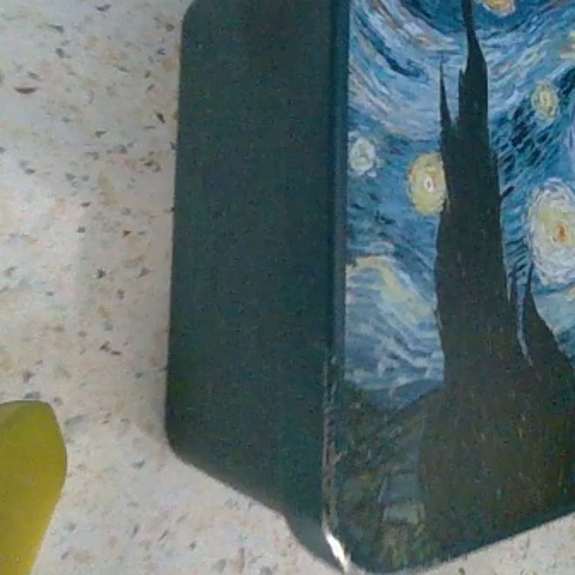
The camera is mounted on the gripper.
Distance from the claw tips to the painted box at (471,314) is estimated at 41 mm.
